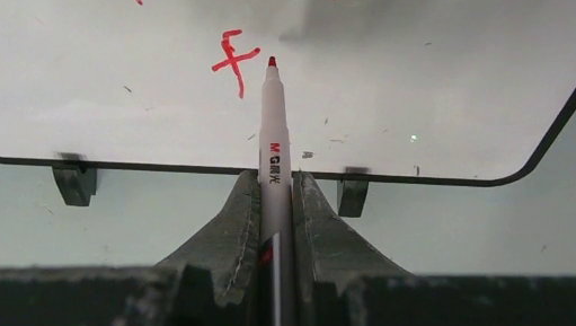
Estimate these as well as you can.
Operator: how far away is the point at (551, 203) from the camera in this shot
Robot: Approximately 28.7cm
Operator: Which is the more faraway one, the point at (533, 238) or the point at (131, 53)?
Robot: The point at (533, 238)
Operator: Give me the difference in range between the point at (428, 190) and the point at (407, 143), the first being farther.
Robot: Approximately 3.9cm
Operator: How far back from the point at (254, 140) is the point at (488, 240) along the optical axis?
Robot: Approximately 4.1cm
